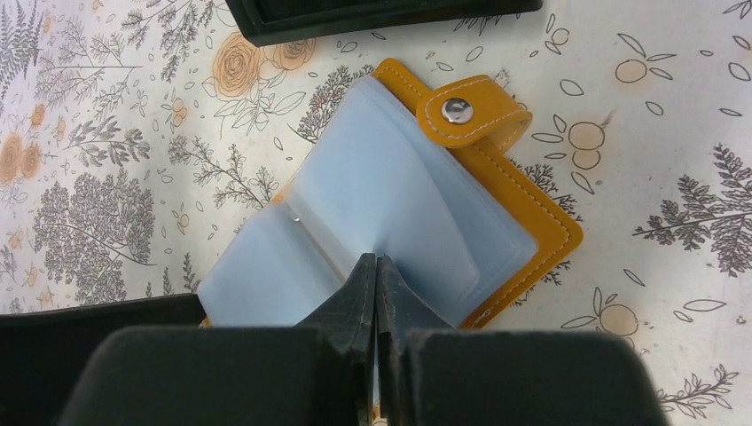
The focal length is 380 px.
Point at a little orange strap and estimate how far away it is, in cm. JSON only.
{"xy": [499, 120], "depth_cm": 12.5}
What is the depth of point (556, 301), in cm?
12.6
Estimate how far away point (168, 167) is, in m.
0.229
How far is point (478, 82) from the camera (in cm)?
13.4
